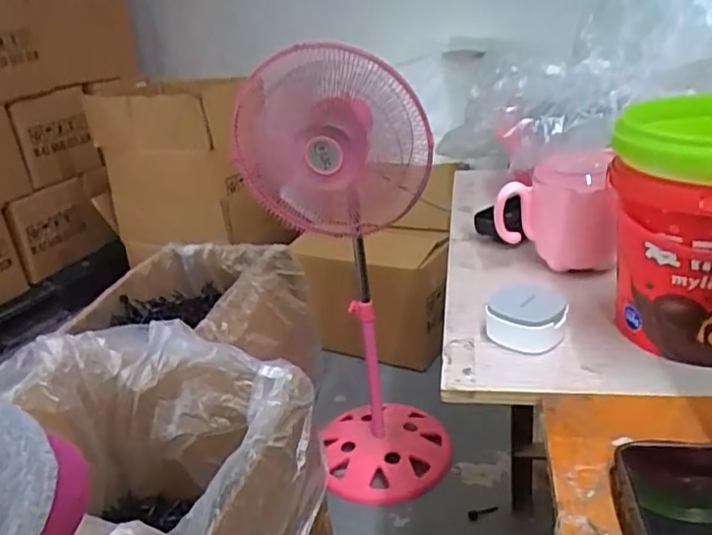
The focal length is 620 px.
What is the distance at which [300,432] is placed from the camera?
81.7 centimetres

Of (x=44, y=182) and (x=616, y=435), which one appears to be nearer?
(x=616, y=435)

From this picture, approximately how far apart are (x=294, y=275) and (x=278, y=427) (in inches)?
23.19

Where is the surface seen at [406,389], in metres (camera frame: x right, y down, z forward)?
(0.137, 0.331, 1.688)

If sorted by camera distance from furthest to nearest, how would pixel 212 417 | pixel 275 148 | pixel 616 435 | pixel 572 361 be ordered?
pixel 275 148 > pixel 212 417 > pixel 572 361 > pixel 616 435

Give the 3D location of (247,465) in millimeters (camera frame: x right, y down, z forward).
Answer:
(-126, 230, 725)

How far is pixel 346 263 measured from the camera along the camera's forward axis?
163.9 cm

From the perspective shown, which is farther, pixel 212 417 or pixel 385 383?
pixel 385 383

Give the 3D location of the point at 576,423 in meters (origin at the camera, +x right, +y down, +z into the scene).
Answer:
(0.131, 0.093, 0.371)

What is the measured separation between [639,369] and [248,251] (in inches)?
41.94

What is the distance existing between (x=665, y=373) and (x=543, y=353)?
0.078 metres

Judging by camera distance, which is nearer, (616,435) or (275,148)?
(616,435)

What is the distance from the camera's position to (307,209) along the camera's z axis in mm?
1174

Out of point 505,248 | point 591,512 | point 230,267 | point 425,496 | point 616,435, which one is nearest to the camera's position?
point 591,512

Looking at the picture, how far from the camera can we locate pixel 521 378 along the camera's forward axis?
0.424m

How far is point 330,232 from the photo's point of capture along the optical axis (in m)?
1.165

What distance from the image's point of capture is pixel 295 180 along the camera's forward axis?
1138mm

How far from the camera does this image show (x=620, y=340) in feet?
1.453

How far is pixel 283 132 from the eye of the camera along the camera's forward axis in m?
1.088

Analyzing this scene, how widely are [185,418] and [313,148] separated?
0.470 m

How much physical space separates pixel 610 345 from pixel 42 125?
7.374 feet

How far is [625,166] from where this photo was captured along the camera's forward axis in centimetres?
40.0

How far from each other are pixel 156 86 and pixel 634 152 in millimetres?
2187
